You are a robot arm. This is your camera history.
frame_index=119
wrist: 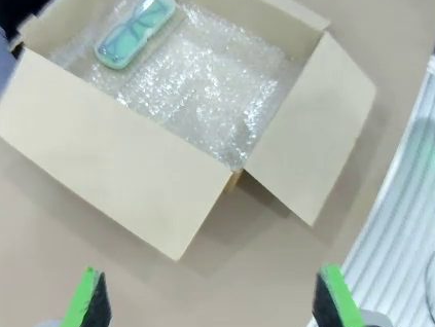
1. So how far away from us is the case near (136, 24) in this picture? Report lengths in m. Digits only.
0.564
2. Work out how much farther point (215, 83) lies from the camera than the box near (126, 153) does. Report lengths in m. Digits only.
0.122
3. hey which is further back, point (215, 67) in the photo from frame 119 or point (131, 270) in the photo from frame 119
point (215, 67) in the photo from frame 119
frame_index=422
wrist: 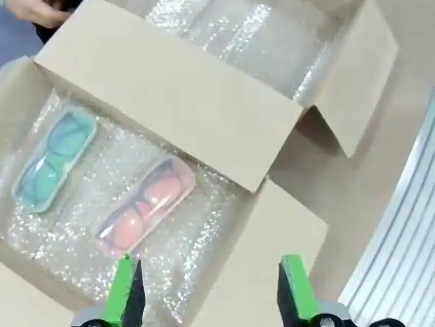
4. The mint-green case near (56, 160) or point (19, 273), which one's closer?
point (19, 273)
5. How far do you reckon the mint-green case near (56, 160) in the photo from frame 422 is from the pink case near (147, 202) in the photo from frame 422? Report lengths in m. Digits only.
0.153
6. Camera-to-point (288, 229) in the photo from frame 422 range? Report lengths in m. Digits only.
0.478
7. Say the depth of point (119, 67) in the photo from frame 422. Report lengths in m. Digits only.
0.487
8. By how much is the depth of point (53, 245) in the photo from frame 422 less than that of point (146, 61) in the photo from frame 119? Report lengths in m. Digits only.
0.084
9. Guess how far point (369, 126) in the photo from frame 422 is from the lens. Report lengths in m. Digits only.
0.575
